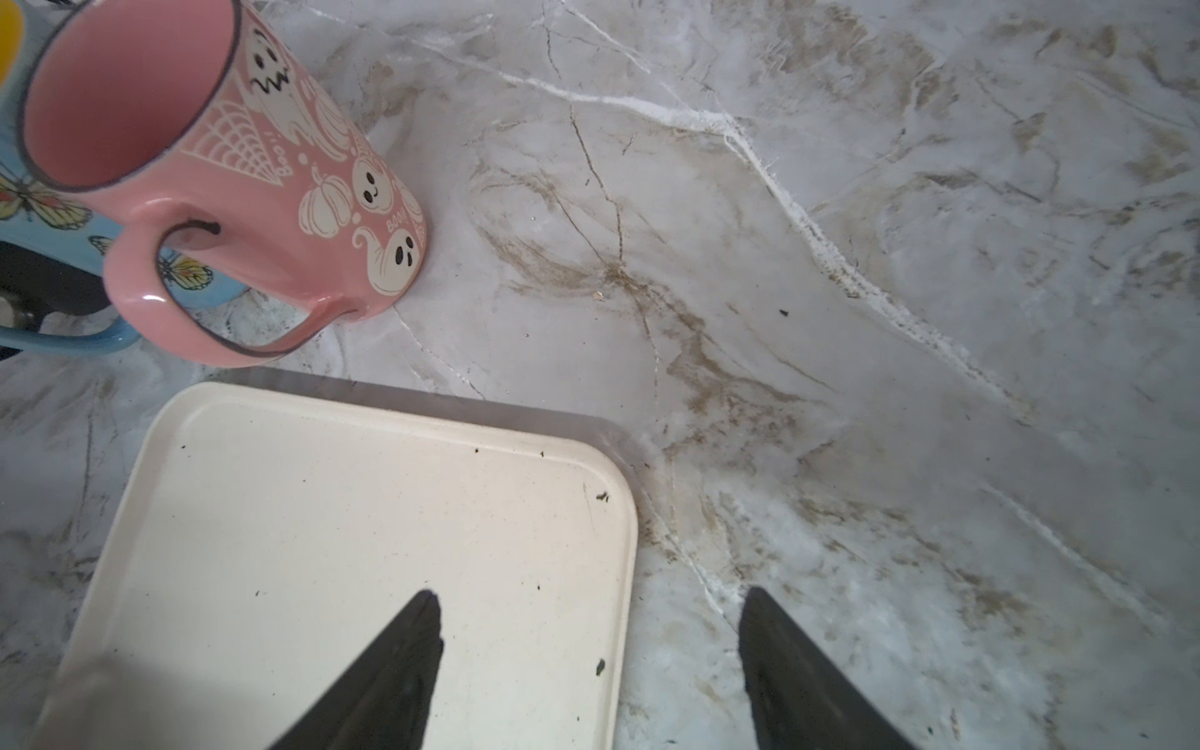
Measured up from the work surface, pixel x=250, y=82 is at 4.4 in.
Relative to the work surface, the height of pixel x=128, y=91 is 3.9 in.
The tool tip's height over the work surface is 3.9 in.
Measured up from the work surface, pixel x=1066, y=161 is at 0.0 in.
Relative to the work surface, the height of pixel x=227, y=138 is 4.3 in.
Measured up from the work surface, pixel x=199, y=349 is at 3.6 in.
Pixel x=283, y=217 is 3.2 in above the work surface.
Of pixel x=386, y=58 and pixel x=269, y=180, pixel x=386, y=58 is lower.
